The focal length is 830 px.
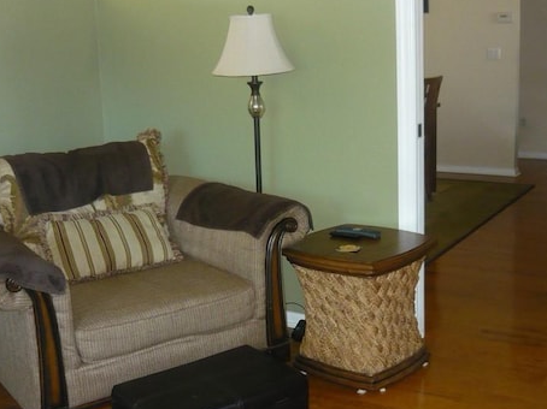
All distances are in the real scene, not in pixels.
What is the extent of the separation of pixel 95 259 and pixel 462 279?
2.11 meters

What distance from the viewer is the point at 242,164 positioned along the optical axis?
151 inches

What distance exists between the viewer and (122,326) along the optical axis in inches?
110

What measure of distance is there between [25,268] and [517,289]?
8.64 ft

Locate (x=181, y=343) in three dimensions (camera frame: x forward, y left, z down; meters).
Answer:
(2.93, 0.33, 0.49)

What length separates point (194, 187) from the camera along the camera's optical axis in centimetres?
351

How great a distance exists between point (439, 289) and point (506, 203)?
6.91 ft

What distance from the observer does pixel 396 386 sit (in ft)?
10.3

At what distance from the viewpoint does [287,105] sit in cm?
365

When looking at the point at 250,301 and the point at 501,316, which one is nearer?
the point at 250,301

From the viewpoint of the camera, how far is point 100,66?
4169 mm

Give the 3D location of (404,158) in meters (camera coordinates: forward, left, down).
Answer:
(3.37, -0.53, -0.19)

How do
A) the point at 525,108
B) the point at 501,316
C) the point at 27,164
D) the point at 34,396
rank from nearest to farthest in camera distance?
the point at 34,396
the point at 27,164
the point at 501,316
the point at 525,108

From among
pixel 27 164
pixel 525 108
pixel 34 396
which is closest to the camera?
pixel 34 396

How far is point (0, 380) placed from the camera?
3.08m

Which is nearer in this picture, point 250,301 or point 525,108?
point 250,301

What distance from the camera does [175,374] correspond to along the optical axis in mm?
2608

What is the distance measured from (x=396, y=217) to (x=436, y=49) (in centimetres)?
420

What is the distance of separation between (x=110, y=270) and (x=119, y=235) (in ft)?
0.48

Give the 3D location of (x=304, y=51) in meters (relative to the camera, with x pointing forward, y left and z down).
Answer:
(3.56, -0.13, -0.66)

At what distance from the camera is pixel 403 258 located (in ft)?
9.76

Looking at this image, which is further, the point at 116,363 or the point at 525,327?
the point at 525,327

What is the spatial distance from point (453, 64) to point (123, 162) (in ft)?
14.8
